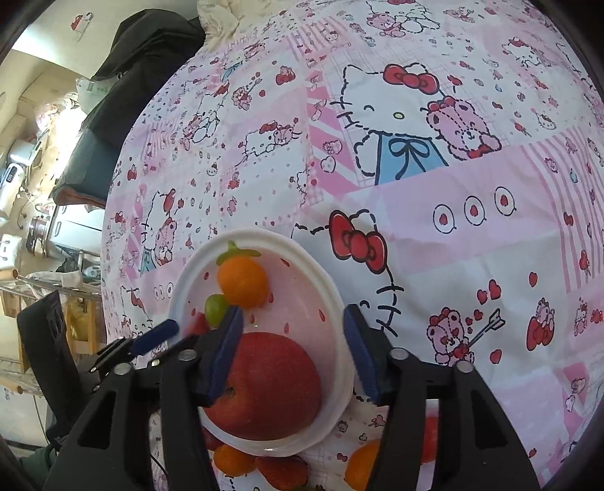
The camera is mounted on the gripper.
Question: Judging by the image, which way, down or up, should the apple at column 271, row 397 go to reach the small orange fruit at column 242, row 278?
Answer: Up.

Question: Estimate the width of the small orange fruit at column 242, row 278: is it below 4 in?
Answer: Yes.

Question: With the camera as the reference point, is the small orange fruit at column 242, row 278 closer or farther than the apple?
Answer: Farther.

